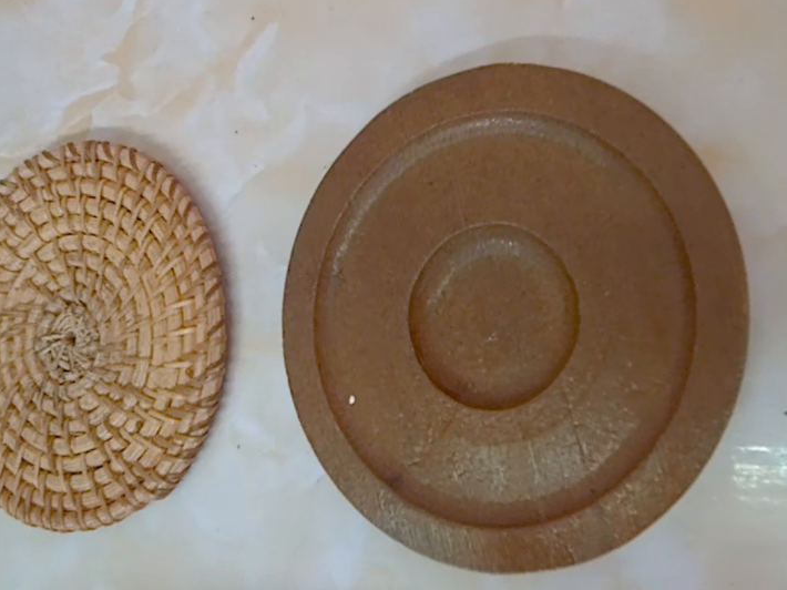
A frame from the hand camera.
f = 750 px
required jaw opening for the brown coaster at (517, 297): 10.7cm
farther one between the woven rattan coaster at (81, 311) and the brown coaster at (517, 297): the woven rattan coaster
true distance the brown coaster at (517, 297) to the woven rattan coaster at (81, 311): 13.0cm
